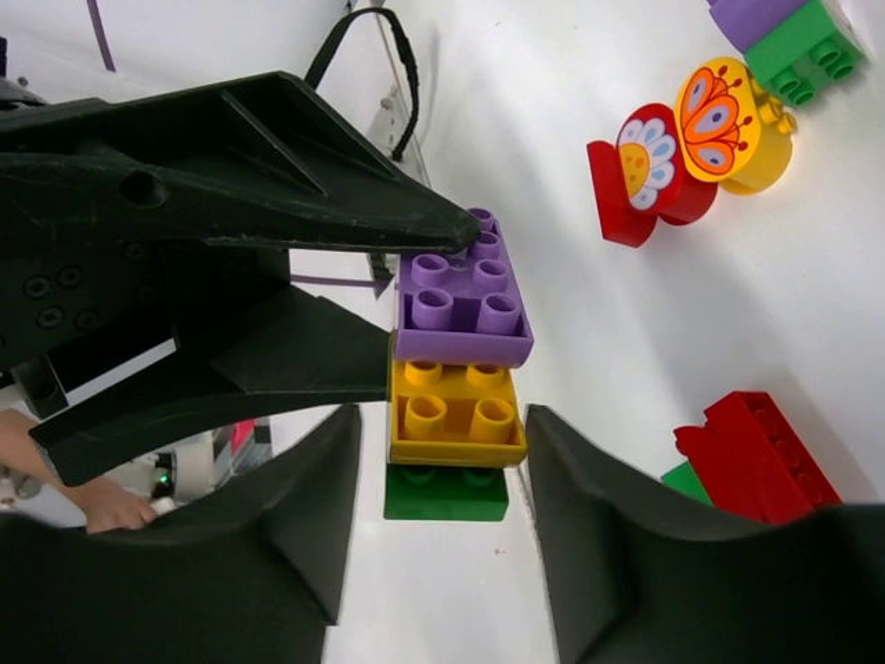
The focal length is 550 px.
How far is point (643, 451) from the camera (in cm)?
31.8
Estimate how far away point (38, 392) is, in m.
0.158
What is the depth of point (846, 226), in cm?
24.2
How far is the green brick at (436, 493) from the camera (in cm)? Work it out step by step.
Physical size ≈ 3.0 cm
Edge pixels: (386, 492), (506, 495)
Size in the image = √((506 − 386)² + (495 − 492)²) = 120 px
Distance = focal length × physical size / size in the image = 550 × 3.0 / 120 = 13.8 cm
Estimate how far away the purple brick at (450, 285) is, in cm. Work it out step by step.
Physical size ≈ 3.0 cm
Edge pixels: (399, 283), (518, 289)
Size in the image = √((518 − 399)² + (289 − 283)²) = 119 px
Distance = focal length × physical size / size in the image = 550 × 3.0 / 119 = 13.9 cm
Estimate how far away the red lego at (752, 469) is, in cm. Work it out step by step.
Physical size ≈ 4.8 cm
Edge pixels: (711, 498), (798, 438)
Size in the image = √((798 − 711)² + (498 − 438)²) = 106 px
Distance = focal length × physical size / size in the image = 550 × 4.8 / 106 = 24.9 cm
